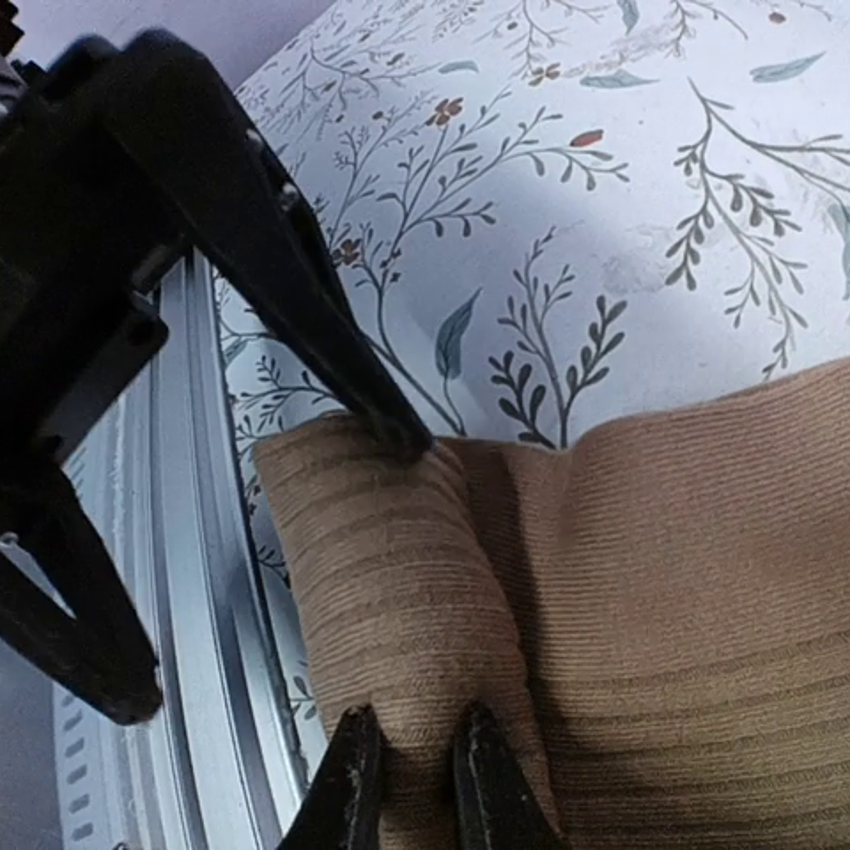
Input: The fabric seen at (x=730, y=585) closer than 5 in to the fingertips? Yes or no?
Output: Yes
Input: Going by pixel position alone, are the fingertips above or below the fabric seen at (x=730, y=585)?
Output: Below
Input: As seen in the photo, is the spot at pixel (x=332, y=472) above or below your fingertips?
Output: Above
